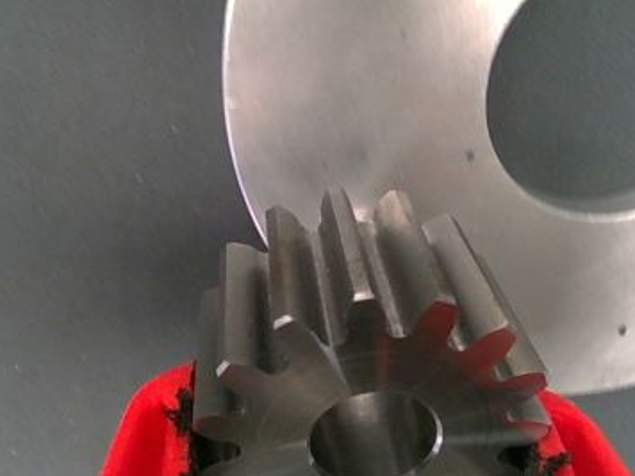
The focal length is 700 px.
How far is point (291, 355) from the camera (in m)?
0.075
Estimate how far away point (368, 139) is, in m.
0.117
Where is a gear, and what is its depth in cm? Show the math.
Location: (368, 382)
Opposite edges: (195, 391), (530, 348)
Size in the image = √((530 - 195)² + (391 - 348)²) = 338 px
Real size ≈ 3.9 cm
Distance = focal length · real size / size in the image = 700 · 3.9 / 338 = 8.1 cm
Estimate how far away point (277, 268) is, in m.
0.081
